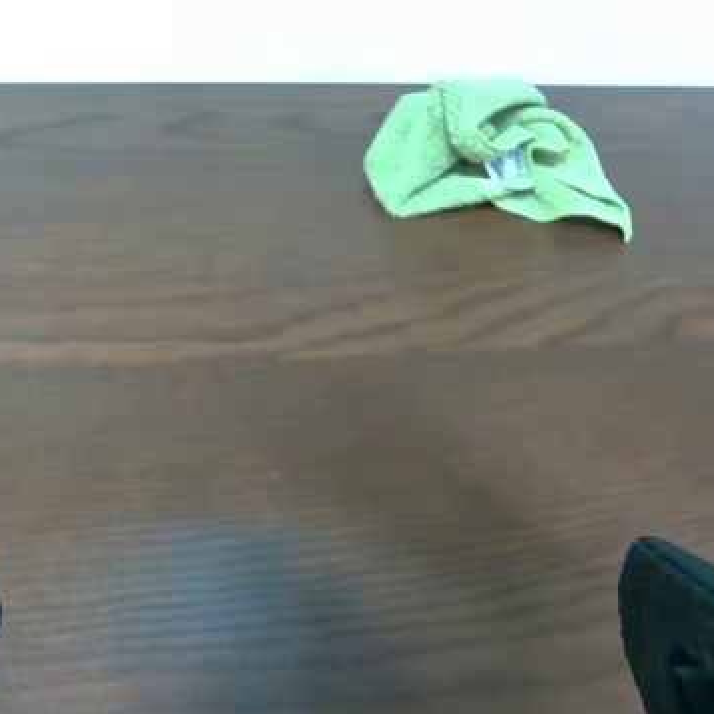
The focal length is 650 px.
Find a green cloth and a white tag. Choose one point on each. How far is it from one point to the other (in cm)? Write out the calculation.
Green cloth: at (469, 122), depth ≈ 39.1 cm
White tag: at (509, 166), depth ≈ 41.2 cm
Difference in the image plane ≈ 3.7 cm
Depth difference = 41.2 - 39.1 = 2.1 cm
Total distance = √(difference in the image plane² + depth difference²) = √(3.7² + 2.1²) = 4.3 cm
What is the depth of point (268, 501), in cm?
26.8
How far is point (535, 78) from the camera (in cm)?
61.4
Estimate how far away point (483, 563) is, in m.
0.253
